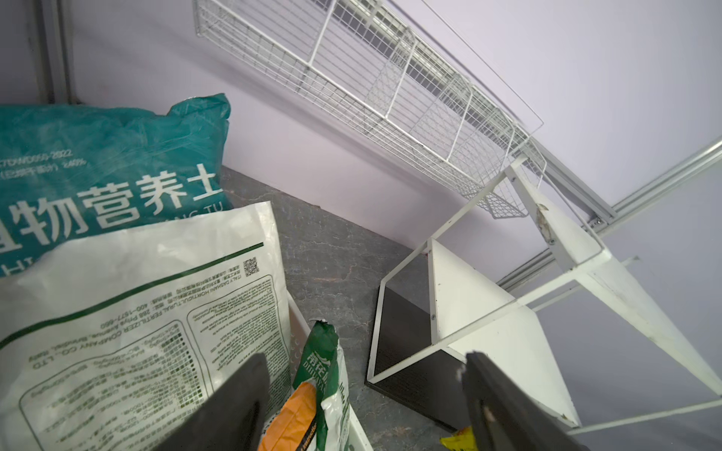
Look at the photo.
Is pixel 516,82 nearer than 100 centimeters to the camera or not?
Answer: Yes
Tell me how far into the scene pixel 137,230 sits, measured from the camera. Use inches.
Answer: Maybe 6.5 inches.
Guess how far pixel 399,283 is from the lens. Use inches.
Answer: Somewhere near 24.3 inches.
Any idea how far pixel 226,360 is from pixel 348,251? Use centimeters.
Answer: roughly 38.8 centimeters
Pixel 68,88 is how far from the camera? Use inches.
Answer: I'd estimate 16.5 inches.
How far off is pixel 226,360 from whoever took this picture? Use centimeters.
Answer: Maybe 21.1 centimeters.
